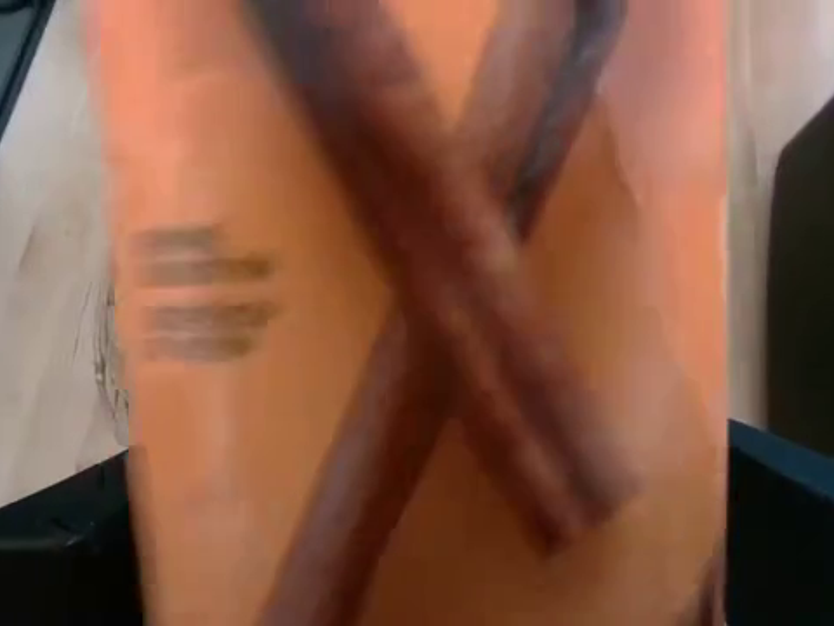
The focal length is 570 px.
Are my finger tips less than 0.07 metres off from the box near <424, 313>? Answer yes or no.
yes

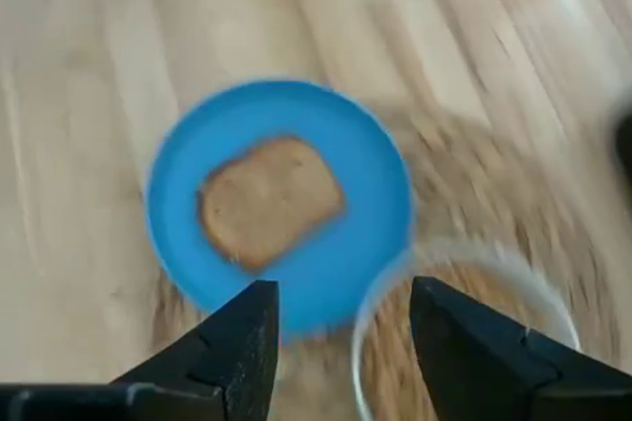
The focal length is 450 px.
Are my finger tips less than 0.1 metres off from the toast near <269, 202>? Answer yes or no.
no

